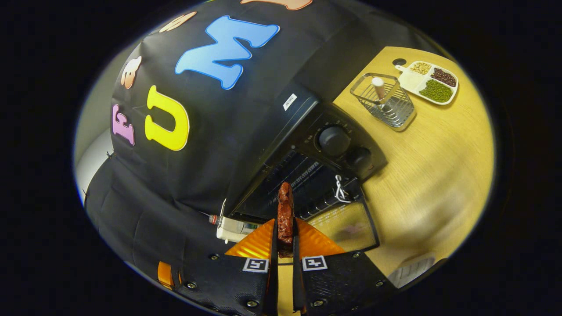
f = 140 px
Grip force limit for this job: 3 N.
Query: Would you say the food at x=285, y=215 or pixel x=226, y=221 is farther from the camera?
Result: pixel x=226, y=221
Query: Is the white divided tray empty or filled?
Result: It is filled with beans or grains.
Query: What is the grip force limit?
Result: 3 N
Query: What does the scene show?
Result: A gripper with orange fingers holds a reddish-brown item in front of a black appliance with knobs. To the right, a wooden surface holds a wire basket and a white divided tray of beans or grains. A black cloth with large colourful letters hangs behind.
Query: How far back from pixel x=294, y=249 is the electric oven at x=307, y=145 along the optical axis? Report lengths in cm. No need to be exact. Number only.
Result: 9
